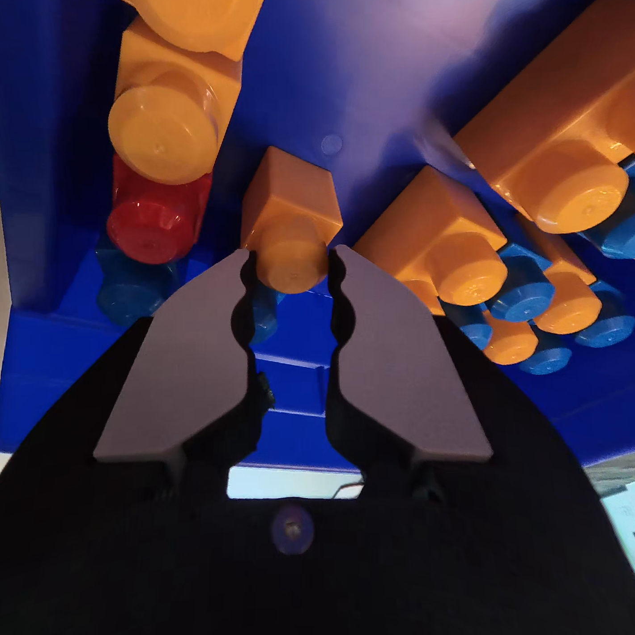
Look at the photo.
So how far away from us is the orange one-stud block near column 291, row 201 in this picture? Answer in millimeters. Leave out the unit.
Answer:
131
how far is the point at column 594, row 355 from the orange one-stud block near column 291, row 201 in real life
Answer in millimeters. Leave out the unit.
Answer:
197
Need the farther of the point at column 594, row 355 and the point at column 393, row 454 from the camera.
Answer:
point at column 594, row 355
